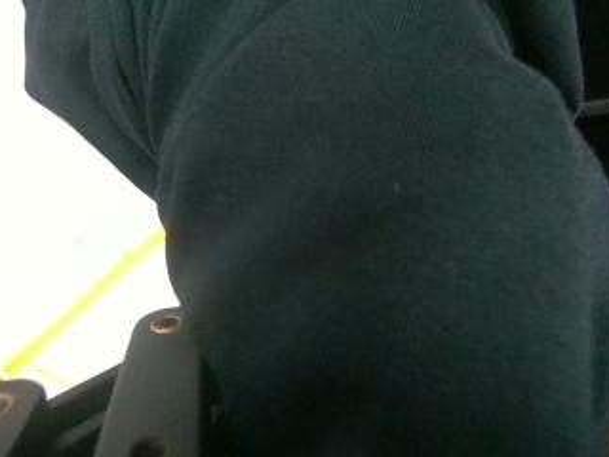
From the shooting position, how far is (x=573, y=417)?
0.176 feet

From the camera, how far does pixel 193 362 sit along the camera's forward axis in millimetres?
75

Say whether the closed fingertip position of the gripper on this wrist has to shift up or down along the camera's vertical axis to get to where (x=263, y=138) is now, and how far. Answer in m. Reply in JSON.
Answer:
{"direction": "up", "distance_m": 0.021}

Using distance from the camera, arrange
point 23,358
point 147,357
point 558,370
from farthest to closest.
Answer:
point 23,358 > point 147,357 > point 558,370

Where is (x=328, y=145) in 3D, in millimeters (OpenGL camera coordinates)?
(3, 12, -60)

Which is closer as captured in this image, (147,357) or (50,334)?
(147,357)

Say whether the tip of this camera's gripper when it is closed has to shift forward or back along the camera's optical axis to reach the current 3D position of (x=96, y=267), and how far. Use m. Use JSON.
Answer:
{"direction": "forward", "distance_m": 0.071}

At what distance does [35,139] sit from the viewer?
17.3 cm

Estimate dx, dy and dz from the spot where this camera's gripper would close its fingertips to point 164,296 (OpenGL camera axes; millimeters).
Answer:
(-75, -27, -86)

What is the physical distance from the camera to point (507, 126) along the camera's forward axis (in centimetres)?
5.7

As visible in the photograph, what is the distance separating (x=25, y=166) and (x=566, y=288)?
0.641 feet

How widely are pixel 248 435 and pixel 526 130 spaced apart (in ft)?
0.21

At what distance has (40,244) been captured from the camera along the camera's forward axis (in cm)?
17.2

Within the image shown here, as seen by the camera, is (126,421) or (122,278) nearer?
(126,421)

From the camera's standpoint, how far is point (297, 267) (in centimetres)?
6.2

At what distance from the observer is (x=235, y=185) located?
0.218 ft

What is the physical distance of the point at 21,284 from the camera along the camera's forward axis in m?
0.17

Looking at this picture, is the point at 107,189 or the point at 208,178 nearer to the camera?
the point at 208,178

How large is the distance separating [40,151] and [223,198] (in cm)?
15.0

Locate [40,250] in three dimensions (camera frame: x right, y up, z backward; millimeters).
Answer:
(-113, -9, -172)

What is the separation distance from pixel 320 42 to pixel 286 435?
2.39 inches

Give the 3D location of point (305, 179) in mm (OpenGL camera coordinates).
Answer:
(0, 7, -61)

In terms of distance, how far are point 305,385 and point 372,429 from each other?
1.1 centimetres

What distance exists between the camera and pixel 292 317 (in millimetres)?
62

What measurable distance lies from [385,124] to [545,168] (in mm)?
22

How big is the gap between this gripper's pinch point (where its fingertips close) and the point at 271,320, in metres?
0.05

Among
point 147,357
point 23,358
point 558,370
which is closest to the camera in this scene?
point 558,370
